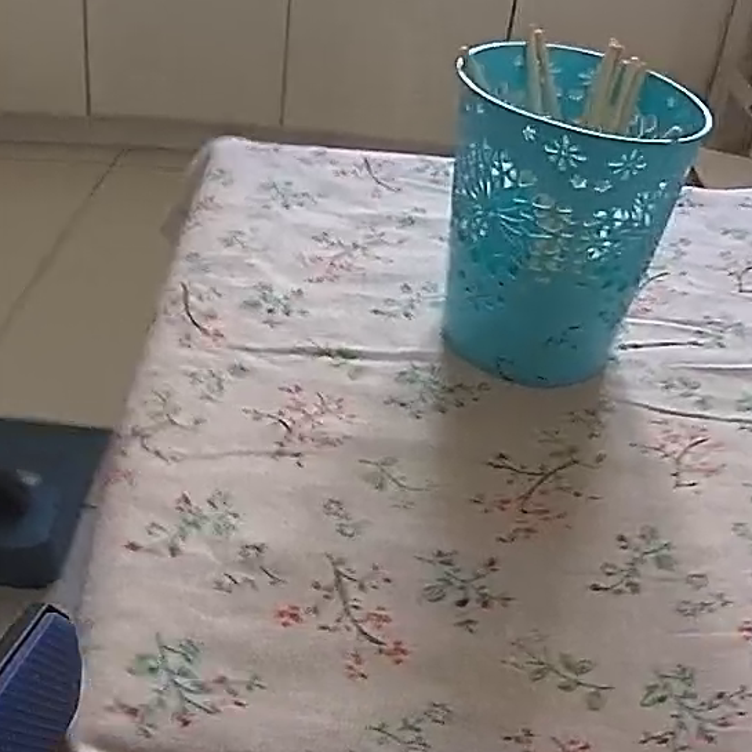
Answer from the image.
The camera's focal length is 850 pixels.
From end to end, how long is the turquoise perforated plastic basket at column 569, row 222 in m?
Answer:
~0.198m
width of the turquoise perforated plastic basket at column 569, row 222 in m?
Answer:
~0.114m
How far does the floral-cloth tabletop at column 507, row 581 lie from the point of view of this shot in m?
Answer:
~0.365m
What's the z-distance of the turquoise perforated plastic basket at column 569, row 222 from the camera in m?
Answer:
~0.399m
